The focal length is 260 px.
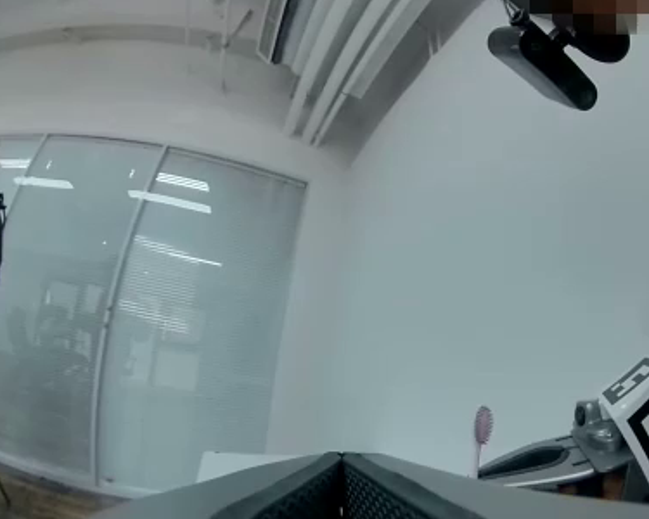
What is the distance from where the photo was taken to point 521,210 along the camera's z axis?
56.6 centimetres

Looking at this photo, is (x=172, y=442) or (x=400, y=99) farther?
(x=400, y=99)

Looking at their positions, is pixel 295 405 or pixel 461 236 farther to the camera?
pixel 295 405

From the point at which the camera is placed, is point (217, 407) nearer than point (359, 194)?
Yes

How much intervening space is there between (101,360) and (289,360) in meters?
1.188

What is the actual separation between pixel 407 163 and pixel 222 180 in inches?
49.20

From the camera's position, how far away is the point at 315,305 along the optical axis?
1737 millimetres

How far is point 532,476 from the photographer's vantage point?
109mm

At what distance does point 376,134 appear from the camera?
176.9cm

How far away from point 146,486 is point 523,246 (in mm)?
2193

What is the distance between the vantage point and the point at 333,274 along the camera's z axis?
183.9 cm

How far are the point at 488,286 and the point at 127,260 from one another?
6.144 ft

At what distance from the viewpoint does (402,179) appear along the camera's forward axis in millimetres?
1231

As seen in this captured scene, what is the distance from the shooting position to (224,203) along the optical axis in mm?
1781

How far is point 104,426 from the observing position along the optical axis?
1.110 meters

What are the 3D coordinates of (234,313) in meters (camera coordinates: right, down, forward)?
(-0.570, 0.326, 1.581)

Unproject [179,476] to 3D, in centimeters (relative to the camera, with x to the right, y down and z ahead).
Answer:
(-94.4, 127.6, 114.2)

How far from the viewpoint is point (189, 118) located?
6.192 feet

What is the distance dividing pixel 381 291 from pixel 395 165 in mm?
679

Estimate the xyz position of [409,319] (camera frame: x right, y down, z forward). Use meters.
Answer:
(0.300, 0.203, 0.875)

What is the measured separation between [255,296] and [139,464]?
4.326 feet
